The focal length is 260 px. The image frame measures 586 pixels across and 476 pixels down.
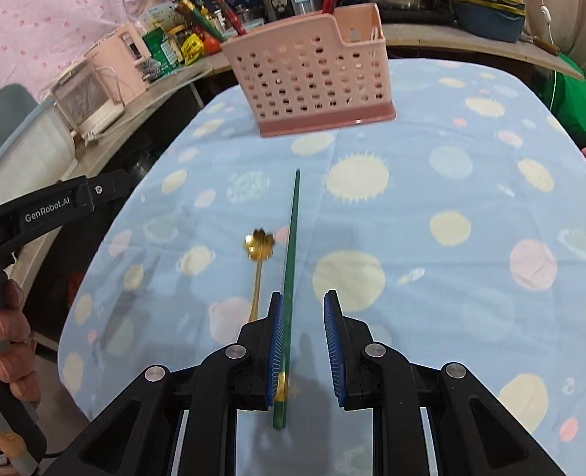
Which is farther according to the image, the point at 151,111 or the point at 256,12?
the point at 256,12

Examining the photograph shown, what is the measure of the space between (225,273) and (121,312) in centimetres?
13.9

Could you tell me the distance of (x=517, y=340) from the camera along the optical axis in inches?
4.73

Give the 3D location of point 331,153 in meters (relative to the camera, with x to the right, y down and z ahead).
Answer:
(0.042, -0.094, 0.282)

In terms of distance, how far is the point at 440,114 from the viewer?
275 millimetres

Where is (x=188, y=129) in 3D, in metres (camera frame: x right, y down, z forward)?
(-0.210, -0.217, 0.470)

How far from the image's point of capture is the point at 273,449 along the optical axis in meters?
0.132

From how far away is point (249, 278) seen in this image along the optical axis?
0.220m

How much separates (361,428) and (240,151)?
0.338 m

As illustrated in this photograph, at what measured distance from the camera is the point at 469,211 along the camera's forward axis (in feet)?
0.617

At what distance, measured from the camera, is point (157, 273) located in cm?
25.5

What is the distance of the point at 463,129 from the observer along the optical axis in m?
0.247

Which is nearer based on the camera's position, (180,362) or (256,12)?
(180,362)

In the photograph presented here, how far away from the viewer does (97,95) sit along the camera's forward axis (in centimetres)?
59.9

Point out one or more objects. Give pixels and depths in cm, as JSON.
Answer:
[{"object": "gold flower-headed spoon", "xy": [260, 243], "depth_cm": 22.7}, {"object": "pink perforated caddy", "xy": [314, 72], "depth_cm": 25.8}, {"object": "loose green chopstick", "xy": [290, 248], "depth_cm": 22.4}]

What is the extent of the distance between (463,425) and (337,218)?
0.644 ft

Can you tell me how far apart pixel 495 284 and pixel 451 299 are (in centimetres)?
3.8

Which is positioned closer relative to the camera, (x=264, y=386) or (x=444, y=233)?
(x=264, y=386)
